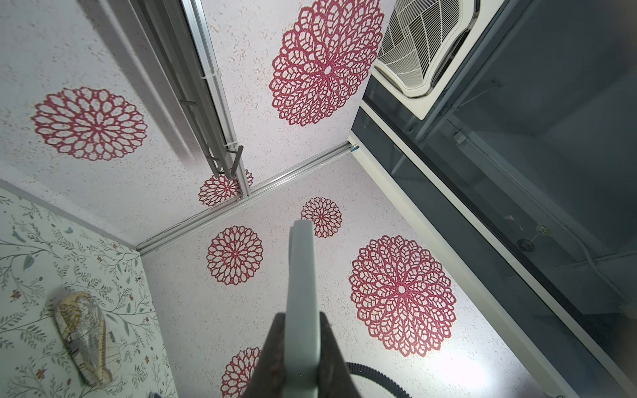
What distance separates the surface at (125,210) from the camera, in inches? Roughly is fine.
25 inches.

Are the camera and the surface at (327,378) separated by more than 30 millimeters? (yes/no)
Yes.

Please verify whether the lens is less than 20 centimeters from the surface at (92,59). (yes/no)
No.

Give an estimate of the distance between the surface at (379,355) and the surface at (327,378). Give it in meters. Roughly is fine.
0.82 meters.

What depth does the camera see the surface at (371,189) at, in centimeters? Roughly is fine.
97 centimeters.

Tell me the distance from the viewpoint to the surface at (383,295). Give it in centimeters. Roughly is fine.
79 centimeters.

